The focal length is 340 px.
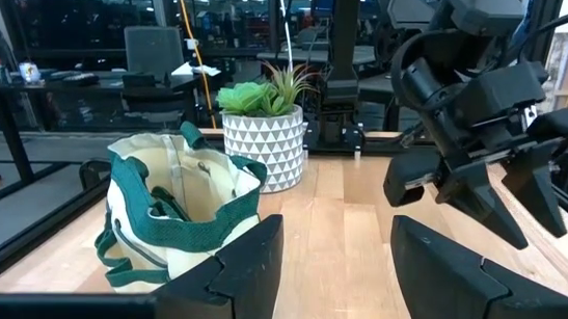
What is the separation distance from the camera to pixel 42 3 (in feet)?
11.775

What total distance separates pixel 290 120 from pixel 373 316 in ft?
1.025

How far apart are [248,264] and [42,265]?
43.7 centimetres

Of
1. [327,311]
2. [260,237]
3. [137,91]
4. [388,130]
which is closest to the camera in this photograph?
[260,237]

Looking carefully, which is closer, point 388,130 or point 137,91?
point 388,130

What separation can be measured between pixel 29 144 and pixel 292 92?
3.792 meters

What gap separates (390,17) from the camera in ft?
1.343

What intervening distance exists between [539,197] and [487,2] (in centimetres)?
17.8

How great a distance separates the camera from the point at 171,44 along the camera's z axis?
287.8cm

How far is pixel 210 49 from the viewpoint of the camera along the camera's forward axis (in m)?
3.512

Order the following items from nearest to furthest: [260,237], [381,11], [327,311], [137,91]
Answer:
1. [260,237]
2. [327,311]
3. [381,11]
4. [137,91]

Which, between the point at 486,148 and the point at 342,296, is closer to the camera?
the point at 486,148

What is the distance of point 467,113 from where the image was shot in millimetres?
288

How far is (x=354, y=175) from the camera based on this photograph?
24.49 inches

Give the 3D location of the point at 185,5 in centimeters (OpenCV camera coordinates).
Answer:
(-98.0, -153.6, 346.8)

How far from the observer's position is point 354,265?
38.1 centimetres

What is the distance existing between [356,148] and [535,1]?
402mm

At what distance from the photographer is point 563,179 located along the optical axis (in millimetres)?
640

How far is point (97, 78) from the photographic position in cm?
213.6

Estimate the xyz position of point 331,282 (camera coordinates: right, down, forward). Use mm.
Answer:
(52, 133, 357)

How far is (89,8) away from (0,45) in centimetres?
91.0

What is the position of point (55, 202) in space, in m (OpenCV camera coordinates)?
(-1.492, 0.281, 2.273)

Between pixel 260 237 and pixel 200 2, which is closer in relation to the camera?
pixel 260 237
